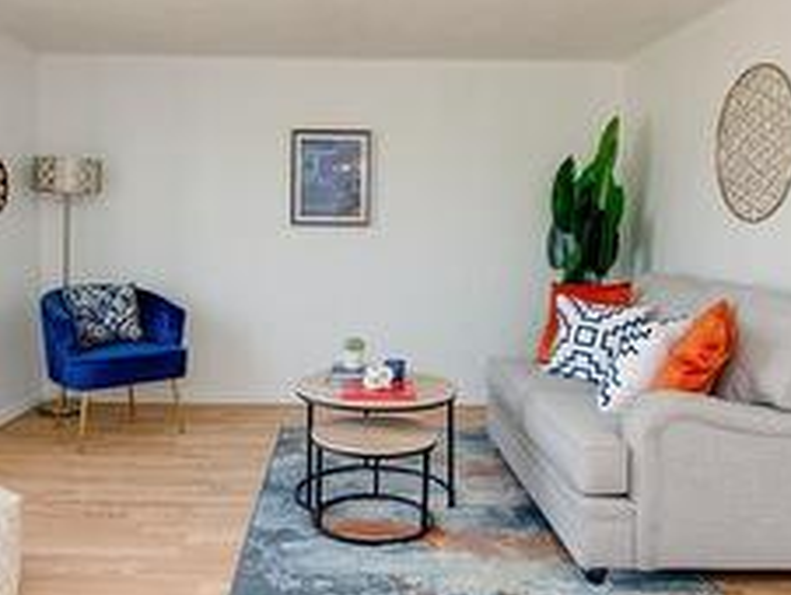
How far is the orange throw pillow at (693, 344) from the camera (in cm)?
284.0
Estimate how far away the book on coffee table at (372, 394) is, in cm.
329.9
